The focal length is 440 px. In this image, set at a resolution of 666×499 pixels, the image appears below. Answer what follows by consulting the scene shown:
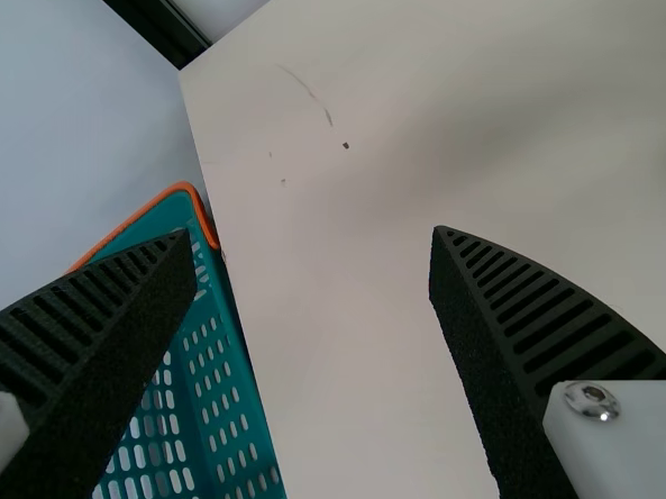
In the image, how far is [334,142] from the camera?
1.121 feet

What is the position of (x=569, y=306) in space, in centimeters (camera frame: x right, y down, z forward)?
(4.9, 1.2, 9.0)

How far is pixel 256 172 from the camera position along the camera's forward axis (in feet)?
1.208

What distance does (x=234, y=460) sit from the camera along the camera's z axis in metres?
0.365

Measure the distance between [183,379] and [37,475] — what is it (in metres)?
0.371

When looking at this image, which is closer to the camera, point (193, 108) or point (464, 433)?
point (464, 433)

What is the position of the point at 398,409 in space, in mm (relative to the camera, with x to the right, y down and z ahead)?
(38, 92, 255)

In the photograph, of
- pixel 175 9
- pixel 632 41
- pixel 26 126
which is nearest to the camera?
pixel 632 41

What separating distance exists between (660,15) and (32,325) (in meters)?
0.350

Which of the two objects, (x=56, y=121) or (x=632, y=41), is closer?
(x=632, y=41)

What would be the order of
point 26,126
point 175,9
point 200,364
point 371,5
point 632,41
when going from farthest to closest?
1. point 26,126
2. point 175,9
3. point 200,364
4. point 371,5
5. point 632,41

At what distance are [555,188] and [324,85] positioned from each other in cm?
20.5

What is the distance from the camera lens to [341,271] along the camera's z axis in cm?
30.1

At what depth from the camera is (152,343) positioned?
0.107 meters

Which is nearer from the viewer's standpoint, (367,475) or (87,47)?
(367,475)

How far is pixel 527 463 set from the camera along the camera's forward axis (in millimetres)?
75

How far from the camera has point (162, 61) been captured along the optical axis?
51.2cm

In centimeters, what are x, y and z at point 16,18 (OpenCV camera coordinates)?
(-31.2, -22.7, 42.4)

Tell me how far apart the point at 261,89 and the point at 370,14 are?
0.385 ft

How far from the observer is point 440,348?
255 millimetres

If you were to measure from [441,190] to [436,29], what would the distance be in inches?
5.49

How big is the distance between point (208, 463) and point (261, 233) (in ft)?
0.673

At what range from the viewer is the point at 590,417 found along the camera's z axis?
0.065m
